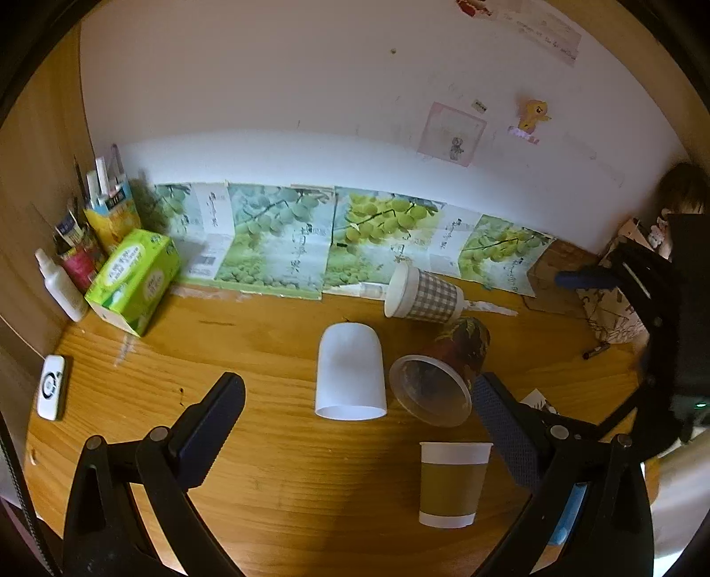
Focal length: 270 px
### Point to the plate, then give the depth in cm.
Not in this picture.

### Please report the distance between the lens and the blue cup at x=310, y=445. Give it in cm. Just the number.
Not in frame.

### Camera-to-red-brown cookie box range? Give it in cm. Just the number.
Not in view.

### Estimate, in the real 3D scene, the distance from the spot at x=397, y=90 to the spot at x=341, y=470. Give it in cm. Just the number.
39.9

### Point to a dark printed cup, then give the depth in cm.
x=448, y=369, 22.2 centimeters

